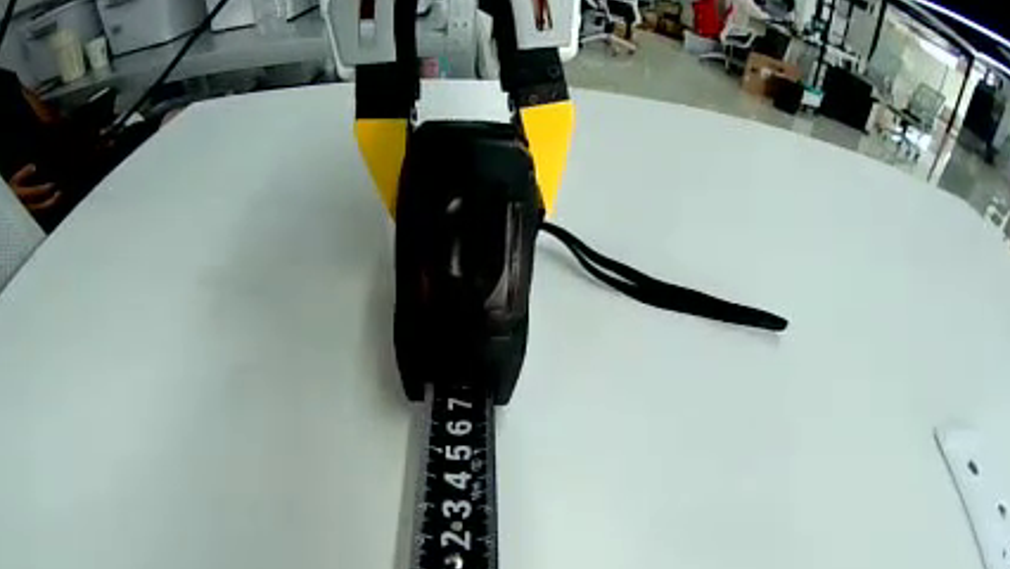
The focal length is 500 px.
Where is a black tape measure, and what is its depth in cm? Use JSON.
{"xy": [456, 560], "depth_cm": 12.3}
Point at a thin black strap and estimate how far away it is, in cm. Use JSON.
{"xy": [619, 276], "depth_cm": 24.1}
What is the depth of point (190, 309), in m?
0.220
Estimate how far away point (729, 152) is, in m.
0.386
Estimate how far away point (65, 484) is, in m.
0.149
